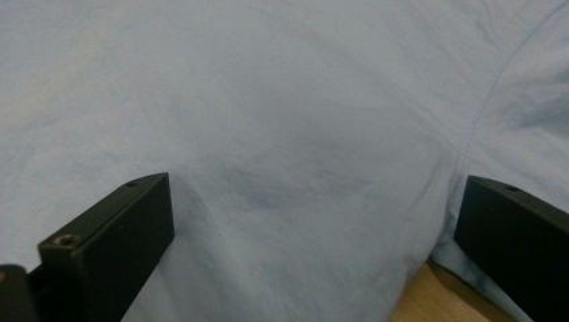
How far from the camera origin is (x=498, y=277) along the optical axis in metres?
0.078

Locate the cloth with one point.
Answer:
[289,106]

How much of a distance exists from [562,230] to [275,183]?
0.081 meters

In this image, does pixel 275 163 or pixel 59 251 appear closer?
pixel 59 251

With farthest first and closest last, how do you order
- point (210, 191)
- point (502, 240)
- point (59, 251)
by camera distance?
point (210, 191) → point (502, 240) → point (59, 251)

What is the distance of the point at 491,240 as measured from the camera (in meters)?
0.080

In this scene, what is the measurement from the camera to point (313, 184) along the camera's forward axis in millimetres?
114

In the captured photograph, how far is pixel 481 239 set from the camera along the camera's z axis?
3.30 inches

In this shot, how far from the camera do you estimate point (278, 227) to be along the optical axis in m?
0.104

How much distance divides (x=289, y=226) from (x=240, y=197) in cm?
2.1

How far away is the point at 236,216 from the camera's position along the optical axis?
105 millimetres

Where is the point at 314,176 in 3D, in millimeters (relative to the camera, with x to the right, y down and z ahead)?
(12, 6, 115)

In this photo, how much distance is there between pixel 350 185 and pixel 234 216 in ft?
0.150

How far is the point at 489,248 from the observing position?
81 millimetres

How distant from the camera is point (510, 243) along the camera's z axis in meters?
0.075

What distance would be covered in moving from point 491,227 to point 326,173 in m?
0.056

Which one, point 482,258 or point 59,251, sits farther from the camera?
point 482,258

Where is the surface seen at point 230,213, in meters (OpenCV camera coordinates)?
(-0.019, 0.019, 0.105)
